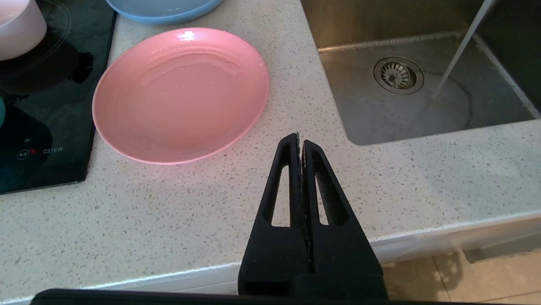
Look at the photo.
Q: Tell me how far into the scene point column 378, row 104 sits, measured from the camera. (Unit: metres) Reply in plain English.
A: The depth of point column 378, row 104 is 0.589 meters.
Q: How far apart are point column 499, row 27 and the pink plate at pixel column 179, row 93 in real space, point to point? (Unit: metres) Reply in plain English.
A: Taking depth into account, point column 499, row 27 and the pink plate at pixel column 179, row 93 are 0.756 meters apart.
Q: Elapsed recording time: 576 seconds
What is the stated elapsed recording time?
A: The stated elapsed recording time is 576 seconds.
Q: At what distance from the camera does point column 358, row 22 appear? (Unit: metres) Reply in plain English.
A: The camera is separated from point column 358, row 22 by 0.640 meters.
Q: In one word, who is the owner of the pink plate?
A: Unknown
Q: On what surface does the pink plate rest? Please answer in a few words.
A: On the speckled countertop.
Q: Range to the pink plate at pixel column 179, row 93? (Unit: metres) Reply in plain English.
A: In this image, the depth of the pink plate at pixel column 179, row 93 is roughly 0.346 meters.
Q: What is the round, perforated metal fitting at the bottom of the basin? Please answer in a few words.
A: A sink drain strainer.
